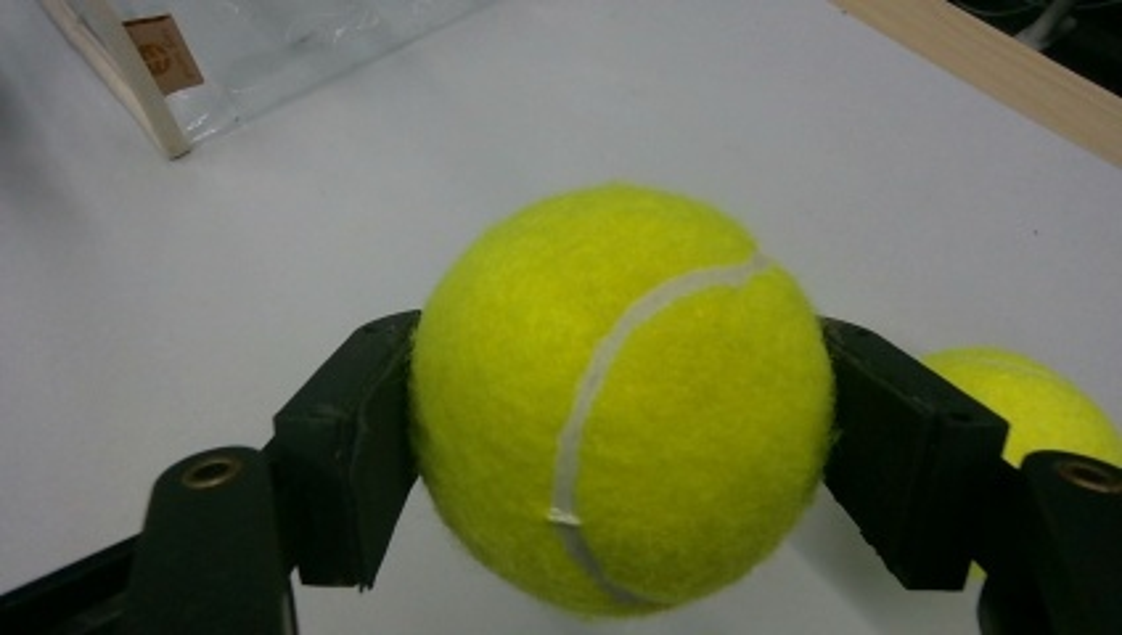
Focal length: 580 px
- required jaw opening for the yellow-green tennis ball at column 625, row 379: 5.8 cm
